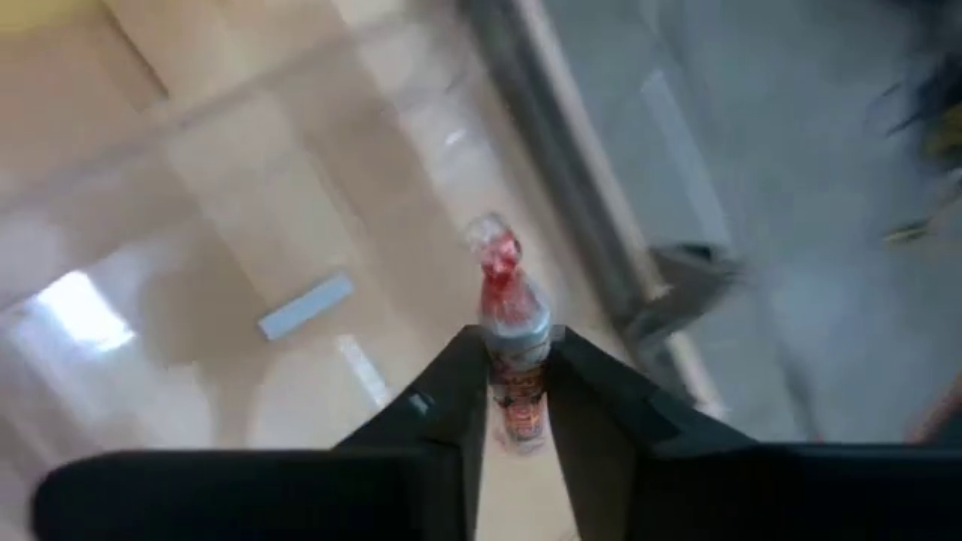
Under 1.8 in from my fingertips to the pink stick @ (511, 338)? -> yes
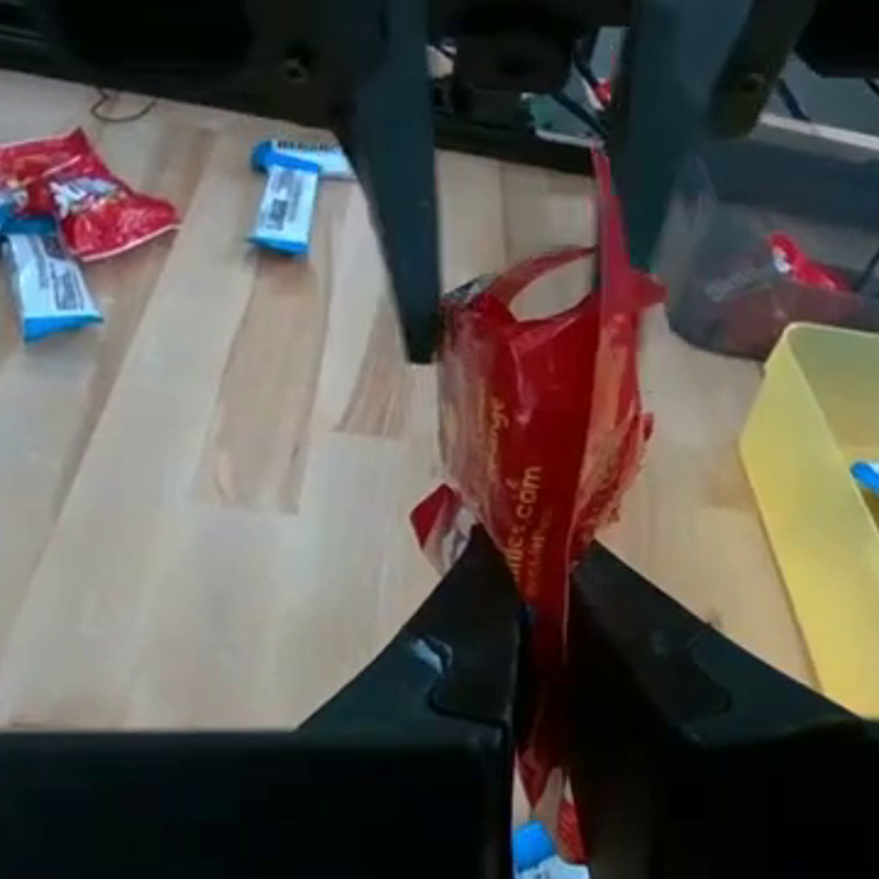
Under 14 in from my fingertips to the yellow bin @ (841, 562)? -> yes
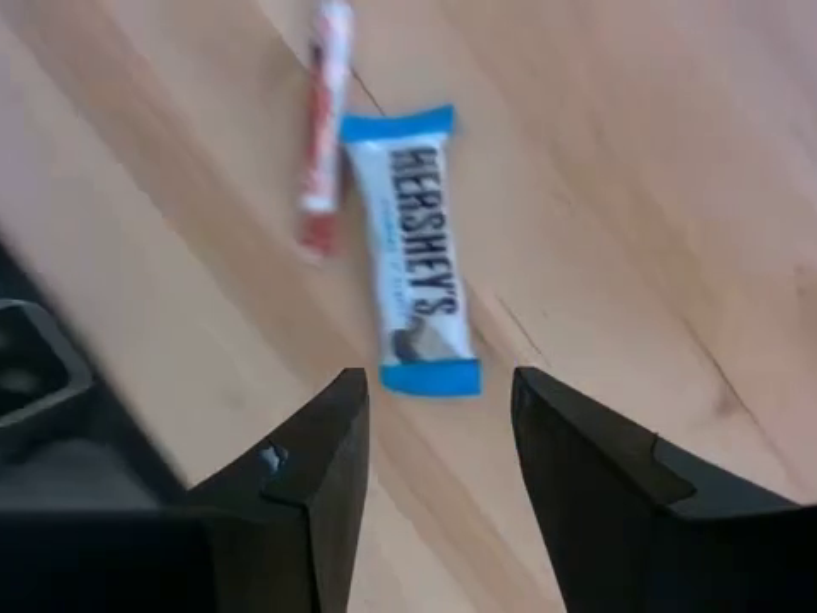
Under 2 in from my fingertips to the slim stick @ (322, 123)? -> no
